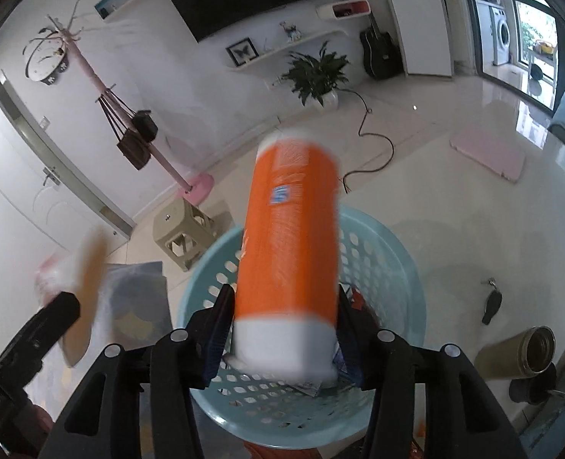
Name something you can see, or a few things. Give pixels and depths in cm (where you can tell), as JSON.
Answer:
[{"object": "bronze metal flask", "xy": [520, 352]}, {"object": "orange cup", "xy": [288, 253], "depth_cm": 9.1}, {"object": "tall orange-and-white paper cup", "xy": [288, 234], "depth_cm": 9.4}]

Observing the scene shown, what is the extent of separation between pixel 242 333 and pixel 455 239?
503mm

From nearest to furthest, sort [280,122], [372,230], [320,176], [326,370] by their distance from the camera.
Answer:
1. [326,370]
2. [320,176]
3. [372,230]
4. [280,122]

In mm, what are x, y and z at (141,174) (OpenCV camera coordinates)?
(-1101, -436, 1567)

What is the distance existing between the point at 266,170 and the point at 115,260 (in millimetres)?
2156

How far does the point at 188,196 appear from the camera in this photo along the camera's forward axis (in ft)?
5.24

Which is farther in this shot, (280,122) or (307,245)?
(280,122)

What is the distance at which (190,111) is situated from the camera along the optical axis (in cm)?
144.5

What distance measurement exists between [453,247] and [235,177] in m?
1.40

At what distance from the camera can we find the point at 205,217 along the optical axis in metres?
1.26

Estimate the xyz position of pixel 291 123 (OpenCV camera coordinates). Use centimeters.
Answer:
(6.8, -81.8, 168.3)

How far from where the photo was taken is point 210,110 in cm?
150.3

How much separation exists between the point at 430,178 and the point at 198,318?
2.042 ft

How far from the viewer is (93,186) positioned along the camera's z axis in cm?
142.2

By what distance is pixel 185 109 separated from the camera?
1418 millimetres

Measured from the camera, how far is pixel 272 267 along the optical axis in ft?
0.30

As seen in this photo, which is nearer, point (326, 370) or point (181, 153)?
point (326, 370)

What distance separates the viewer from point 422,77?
59.24 inches
